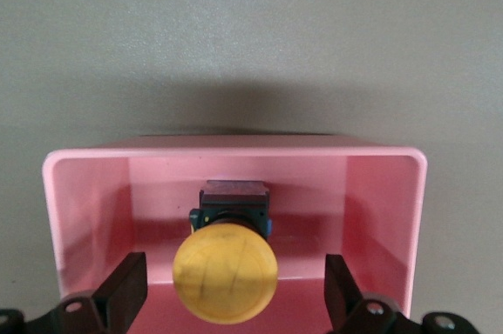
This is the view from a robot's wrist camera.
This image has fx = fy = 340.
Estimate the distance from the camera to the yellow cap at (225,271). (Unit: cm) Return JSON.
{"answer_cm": 11.9}

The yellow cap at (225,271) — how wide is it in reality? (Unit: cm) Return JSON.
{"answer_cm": 3.8}

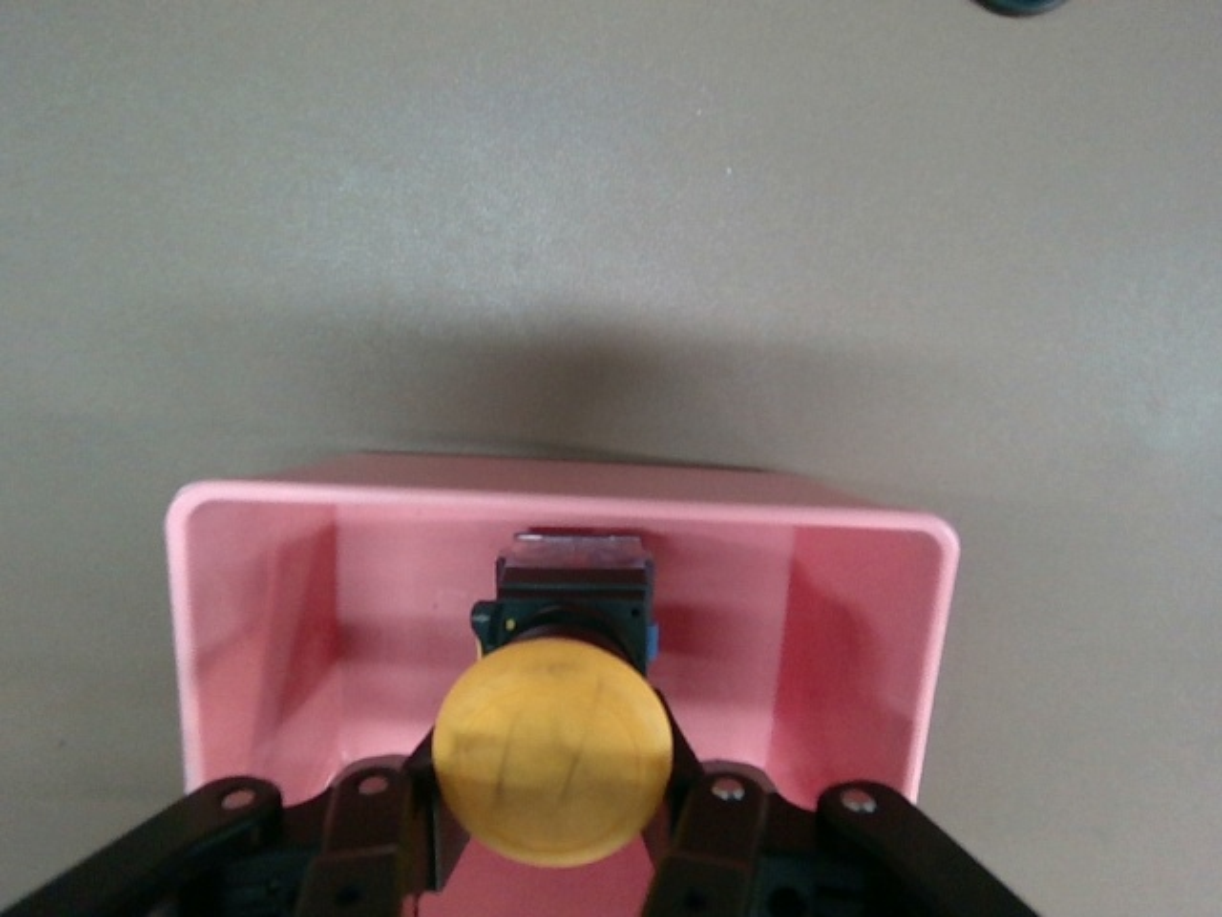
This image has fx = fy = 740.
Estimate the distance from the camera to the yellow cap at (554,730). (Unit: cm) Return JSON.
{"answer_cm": 12.0}

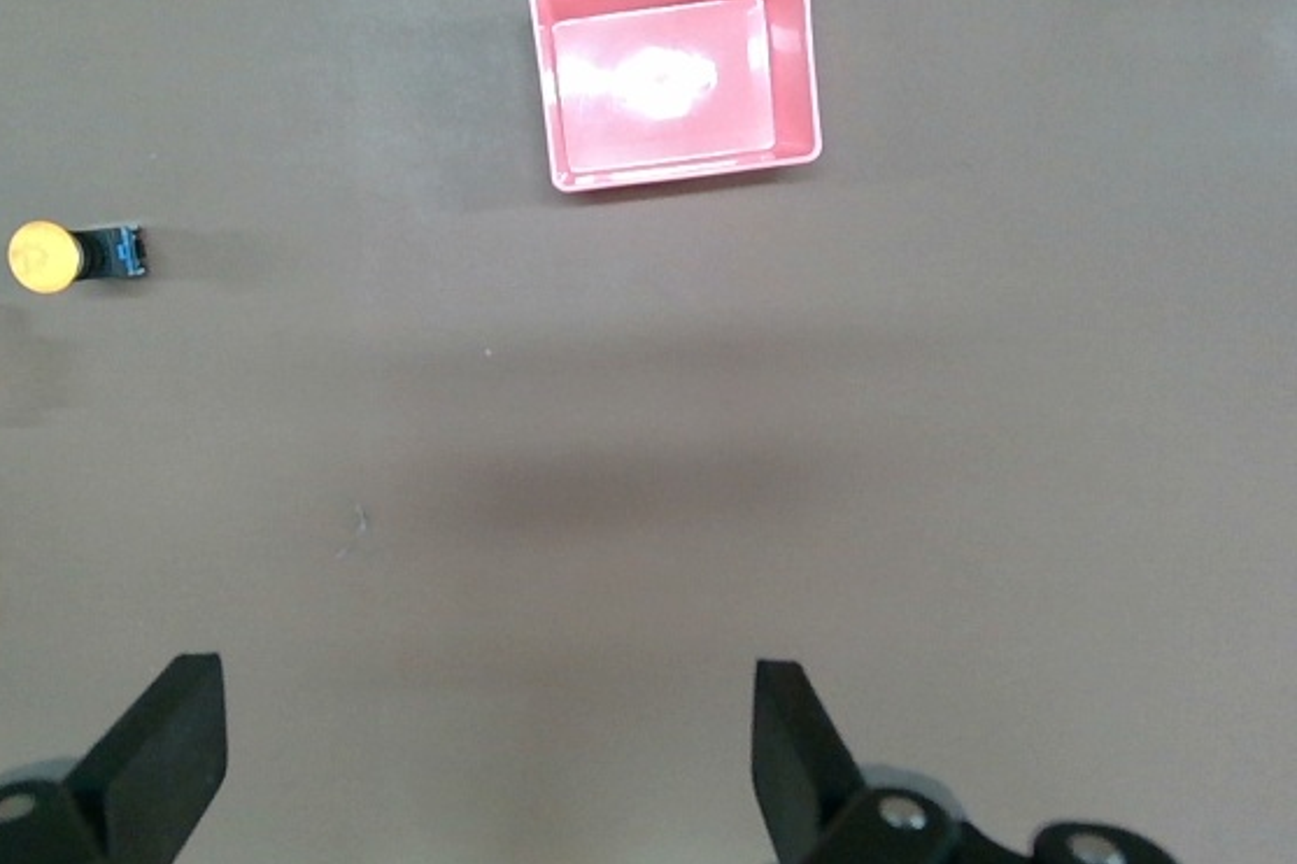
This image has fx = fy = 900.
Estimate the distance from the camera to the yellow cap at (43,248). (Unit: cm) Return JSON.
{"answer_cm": 48.6}

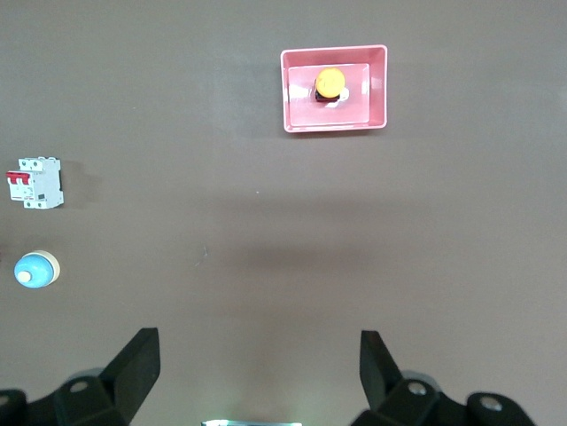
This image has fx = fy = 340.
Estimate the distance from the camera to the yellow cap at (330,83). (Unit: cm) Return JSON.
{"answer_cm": 45.7}

